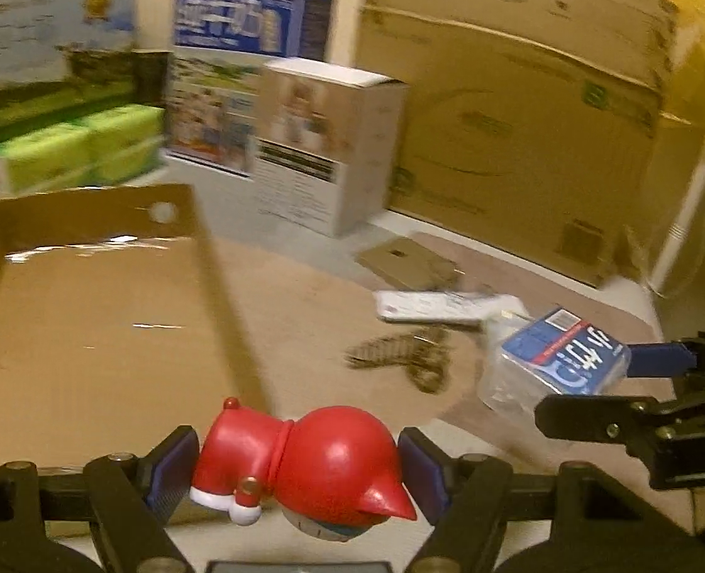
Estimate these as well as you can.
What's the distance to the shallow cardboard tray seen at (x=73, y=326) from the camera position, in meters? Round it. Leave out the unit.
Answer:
0.34
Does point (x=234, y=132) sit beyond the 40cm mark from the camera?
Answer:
yep
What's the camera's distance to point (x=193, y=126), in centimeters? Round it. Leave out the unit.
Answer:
66
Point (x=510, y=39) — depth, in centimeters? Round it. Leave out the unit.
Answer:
49
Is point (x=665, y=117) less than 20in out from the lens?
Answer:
nope
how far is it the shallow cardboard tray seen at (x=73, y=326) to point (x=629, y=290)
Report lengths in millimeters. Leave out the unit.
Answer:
685
